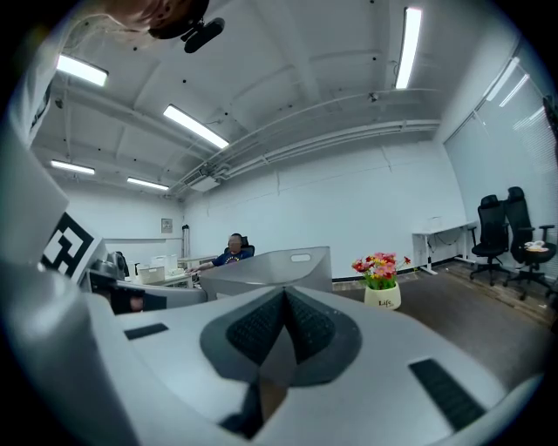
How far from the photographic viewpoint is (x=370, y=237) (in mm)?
2191

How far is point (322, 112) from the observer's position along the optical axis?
2.281 m

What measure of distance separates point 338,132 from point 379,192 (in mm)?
1343

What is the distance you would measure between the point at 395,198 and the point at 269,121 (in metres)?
3.096

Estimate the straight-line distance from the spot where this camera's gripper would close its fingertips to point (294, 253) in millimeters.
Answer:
425

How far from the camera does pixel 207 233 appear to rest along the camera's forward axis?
3.835m

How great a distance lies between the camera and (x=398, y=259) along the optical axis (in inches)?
76.61

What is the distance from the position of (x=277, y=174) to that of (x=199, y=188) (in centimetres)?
244.3

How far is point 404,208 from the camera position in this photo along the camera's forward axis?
76.47 inches

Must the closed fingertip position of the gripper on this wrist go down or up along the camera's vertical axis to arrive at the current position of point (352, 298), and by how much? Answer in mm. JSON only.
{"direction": "down", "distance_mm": 259}

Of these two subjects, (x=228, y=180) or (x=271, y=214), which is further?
(x=228, y=180)

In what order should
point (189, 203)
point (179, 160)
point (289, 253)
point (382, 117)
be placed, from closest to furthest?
point (289, 253) < point (382, 117) < point (179, 160) < point (189, 203)

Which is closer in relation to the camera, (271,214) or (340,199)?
(340,199)

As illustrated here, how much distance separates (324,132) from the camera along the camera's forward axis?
2503 mm

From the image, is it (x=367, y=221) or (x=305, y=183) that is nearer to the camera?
(x=367, y=221)

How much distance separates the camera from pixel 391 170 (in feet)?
6.775

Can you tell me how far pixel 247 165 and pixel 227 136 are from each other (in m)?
0.955

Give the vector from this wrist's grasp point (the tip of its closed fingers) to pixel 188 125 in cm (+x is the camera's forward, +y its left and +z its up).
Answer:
(129.6, 142.4, 147.8)

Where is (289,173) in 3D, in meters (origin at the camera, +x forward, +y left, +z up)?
(2.904, -0.086, 1.123)

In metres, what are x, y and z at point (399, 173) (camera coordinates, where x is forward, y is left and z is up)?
(1.995, -2.210, 0.954)

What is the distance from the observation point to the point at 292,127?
8.549 ft

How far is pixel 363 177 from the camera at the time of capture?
90.33 inches

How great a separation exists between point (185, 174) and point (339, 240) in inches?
184.68

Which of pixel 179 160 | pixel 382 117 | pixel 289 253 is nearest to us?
pixel 289 253

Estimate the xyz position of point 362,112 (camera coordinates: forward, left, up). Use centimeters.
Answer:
(209.8, -164.2, 237.7)

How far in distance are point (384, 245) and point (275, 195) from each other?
8.165ft

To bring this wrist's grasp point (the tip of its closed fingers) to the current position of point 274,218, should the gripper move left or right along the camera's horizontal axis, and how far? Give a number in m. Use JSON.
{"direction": "left", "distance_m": 0.264}
